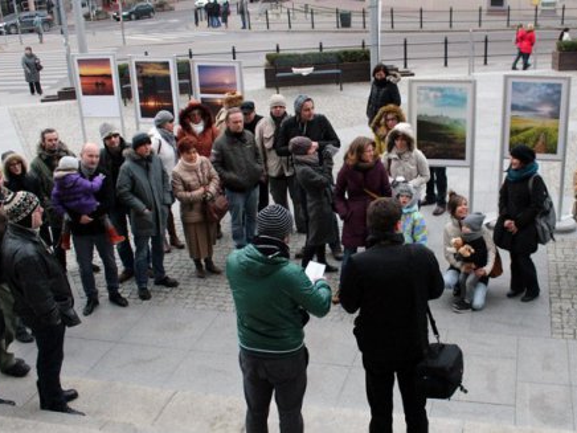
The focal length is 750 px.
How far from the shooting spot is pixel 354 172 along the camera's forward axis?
279 inches

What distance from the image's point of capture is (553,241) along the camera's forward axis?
809cm

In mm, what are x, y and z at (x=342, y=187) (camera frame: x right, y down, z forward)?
(519, -282, 7217)

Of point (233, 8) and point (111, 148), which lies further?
point (233, 8)

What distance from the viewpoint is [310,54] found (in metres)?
20.8

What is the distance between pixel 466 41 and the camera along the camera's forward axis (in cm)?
3223

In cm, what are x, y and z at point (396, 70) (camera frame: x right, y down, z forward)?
(158, -213, 1087)

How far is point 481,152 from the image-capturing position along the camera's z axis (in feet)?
41.7

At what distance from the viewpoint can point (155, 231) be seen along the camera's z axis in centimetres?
756

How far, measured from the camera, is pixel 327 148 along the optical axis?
25.7 ft

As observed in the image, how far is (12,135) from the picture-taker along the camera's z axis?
16135 millimetres

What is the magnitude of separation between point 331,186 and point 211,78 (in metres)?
4.87

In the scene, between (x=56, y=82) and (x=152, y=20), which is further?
(x=152, y=20)

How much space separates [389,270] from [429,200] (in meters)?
6.40

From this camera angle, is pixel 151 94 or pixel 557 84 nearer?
pixel 557 84

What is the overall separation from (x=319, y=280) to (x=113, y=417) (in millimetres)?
2220

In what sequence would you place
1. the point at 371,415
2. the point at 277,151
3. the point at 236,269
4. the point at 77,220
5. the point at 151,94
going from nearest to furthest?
the point at 236,269 → the point at 371,415 → the point at 77,220 → the point at 277,151 → the point at 151,94

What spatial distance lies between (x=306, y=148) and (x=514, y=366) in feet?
9.64

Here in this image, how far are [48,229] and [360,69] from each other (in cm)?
1422

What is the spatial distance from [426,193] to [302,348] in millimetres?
6317

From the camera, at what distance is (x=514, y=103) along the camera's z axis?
8577mm

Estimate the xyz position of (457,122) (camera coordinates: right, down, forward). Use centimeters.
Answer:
(206, -115, 901)

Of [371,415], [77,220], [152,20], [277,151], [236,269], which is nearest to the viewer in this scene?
[236,269]
